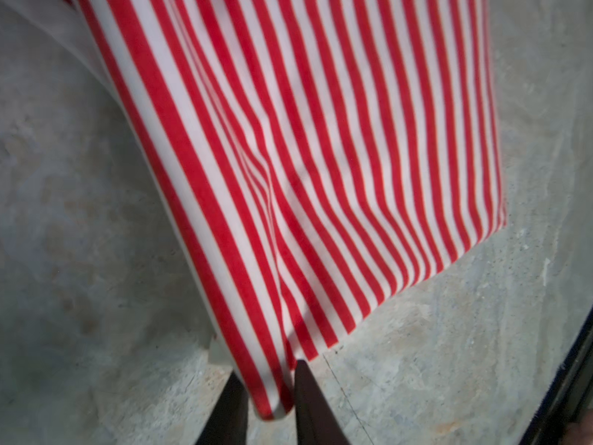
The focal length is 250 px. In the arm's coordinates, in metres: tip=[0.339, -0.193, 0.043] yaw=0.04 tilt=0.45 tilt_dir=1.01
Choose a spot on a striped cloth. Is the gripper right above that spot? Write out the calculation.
Striped cloth: pixel (310, 115)
Going straight down, the gripper lands at: (270, 371)
Gap right in the picture ≈ 0.025 m
Gap up in the picture ≈ 0.096 m
Picture right, in the arm's axes = (cos(yaw), sin(yaw)) = (cos(0.04), sin(0.04)) = (0.999, 0.040)
Picture up, in the arm's axes = (-sin(yaw), cos(yaw)) = (-0.040, 0.999)
Move = gap right × picture right + gap up × picture up = 0.025 × (0.999, 0.040) + 0.096 × (-0.040, 0.999) = (0.021, 0.097) m
Target = tip + move = (0.339, -0.193) + (0.021, 0.097) = (0.360, -0.096) m
Length of the move = √(0.021² + 0.097²) = 0.099 m
Lined up (within 0.02 m)? 0.099 ≥ 0.02, so no
